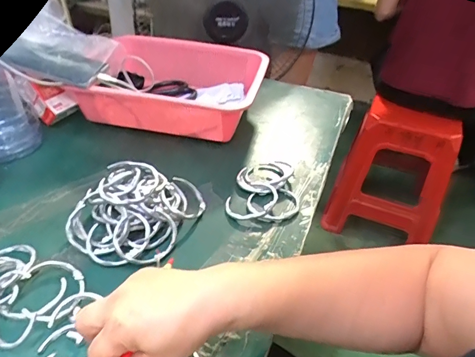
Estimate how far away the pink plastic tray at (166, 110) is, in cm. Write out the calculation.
Opposite edges: (64, 86), (242, 114)
Physical size ≈ 29.9 cm
Size in the image = √((242 - 64)² + (114 - 86)²) = 180 px
Focal length ≈ 380 px
Depth = focal length · physical size / size in the image = 380 · 29.9 / 180 = 63.1 cm
